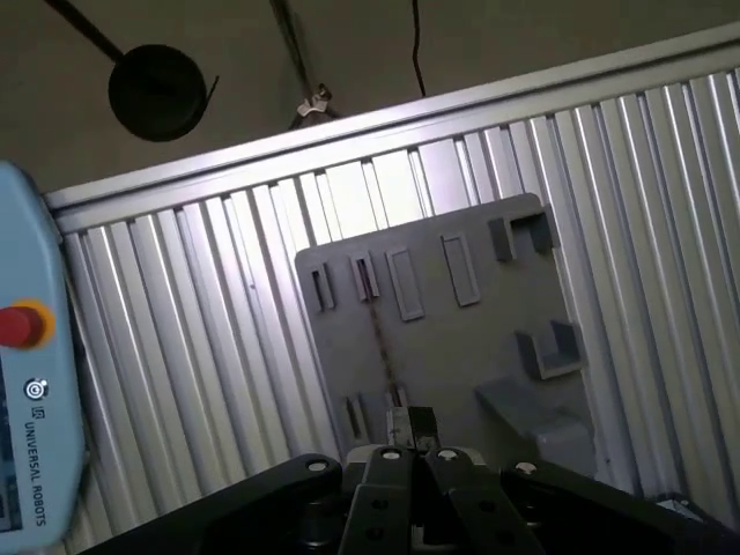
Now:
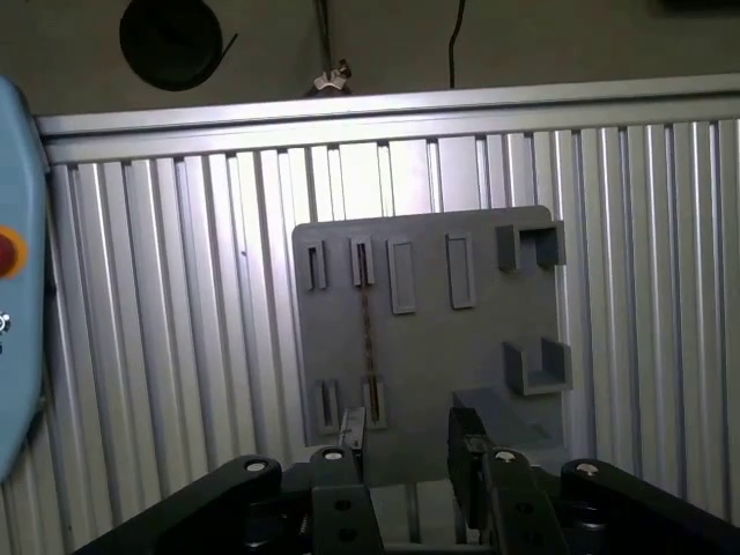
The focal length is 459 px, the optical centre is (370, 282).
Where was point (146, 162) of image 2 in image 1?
[148, 217]
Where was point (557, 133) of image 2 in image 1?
[532, 121]
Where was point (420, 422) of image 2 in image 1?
[447, 421]
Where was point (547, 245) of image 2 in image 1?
[540, 230]
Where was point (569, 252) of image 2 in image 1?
[563, 234]
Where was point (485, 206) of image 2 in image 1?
[474, 203]
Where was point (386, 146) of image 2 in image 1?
[370, 162]
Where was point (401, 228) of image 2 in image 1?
[397, 237]
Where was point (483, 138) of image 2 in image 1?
[461, 138]
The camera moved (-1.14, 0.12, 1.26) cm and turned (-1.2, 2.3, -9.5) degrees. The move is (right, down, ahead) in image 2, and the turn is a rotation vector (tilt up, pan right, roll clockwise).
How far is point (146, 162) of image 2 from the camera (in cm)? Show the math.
In image 1: (148, 217)
Lens distortion: small
Corrected for the turn = (148, 217) rotated by (1.2, -2.3, 9.5) degrees = (139, 168)
Parallax in x = 139 - 146 = -7 px, too small to triangulate
Estimated depth ≈ 34.6 cm
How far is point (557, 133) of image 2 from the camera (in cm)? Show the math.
In image 1: (532, 121)
Lens distortion: small
Corrected for the turn = (532, 121) rotated by (1.2, -2.3, 9.5) degrees = (537, 140)
Parallax in x = 537 - 557 = -20 px
Pixels from centre = 537 - 370 = 167 px
Depth = (focal length · move right - pixels from centre · move ahead) / parallax = (459 · (-1.14) - 167 · 1.26) / (-20) = (-523.26 - 210.42) / (-20) = -733.68 / (-20) = 36.7 cm
